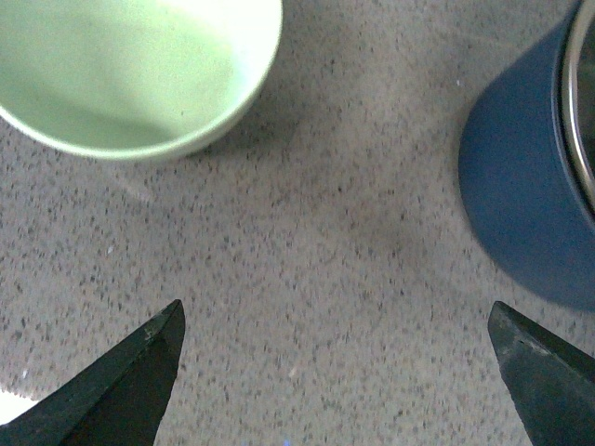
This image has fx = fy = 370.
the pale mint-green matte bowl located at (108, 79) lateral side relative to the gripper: left
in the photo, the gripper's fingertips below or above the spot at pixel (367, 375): above
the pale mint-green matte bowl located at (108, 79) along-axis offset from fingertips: 14.8 centimetres
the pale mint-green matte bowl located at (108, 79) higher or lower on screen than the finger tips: higher
